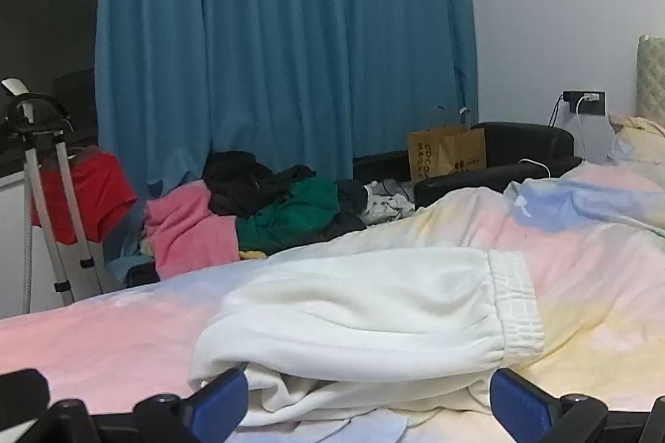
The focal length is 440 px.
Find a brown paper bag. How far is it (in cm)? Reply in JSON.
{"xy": [456, 148], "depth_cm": 161.1}
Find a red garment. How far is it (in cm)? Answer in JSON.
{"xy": [103, 193], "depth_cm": 119.4}
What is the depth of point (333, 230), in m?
1.277
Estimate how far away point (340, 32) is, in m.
1.612
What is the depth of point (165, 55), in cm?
139.1
